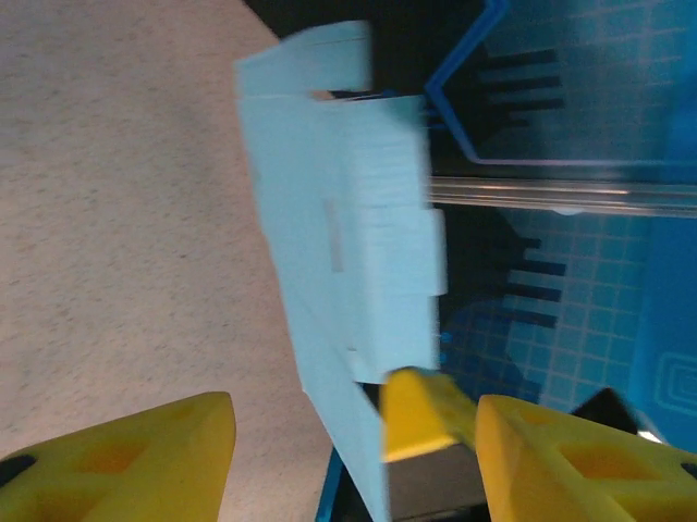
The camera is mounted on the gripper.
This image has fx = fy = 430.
Q1. From the camera, how far is the spot at pixel (280, 371)? Tell me briefly.
A1. Somewhere near 591 mm.

Q2. How much depth separates the spot at pixel (154, 47) from the spot at pixel (685, 187)? Tell me briefly.
A2. By about 209 mm.

Q3. The spot at pixel (194, 336) is further than the spot at pixel (33, 418) by how much? Tell me briefly.
A3. Looks like 122 mm.

Q4. What is the depth value of the spot at pixel (48, 37)? Tell me briefly.
A4. Its depth is about 317 mm.

Q5. The spot at pixel (228, 207) — depth? Tell me briefly.
A5. That's 480 mm.

